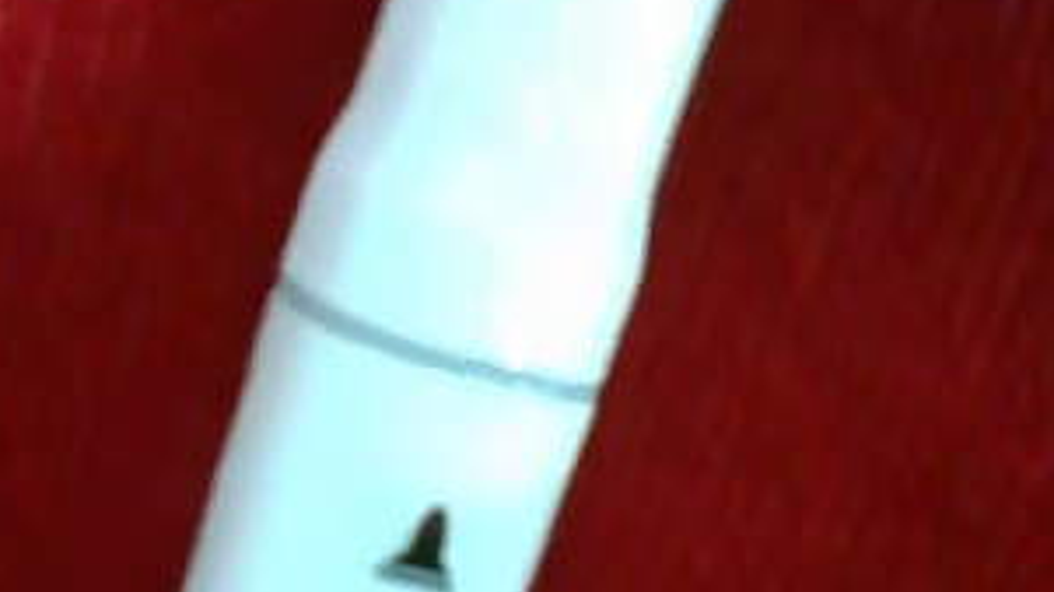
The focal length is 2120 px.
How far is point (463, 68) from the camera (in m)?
0.10
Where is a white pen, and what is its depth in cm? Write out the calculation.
Position in the image: (463, 257)
Edges: (217, 476), (529, 581)
Size in pixels = sqrt((529 - 217)**2 + (581 - 476)**2) = 329 px
Actual size ~ 1.7 cm
Depth = focal length * actual size / size in pixels = 2120 * 1.7 / 329 = 11.0 cm
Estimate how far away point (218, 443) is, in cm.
11.7
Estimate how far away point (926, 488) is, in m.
0.12
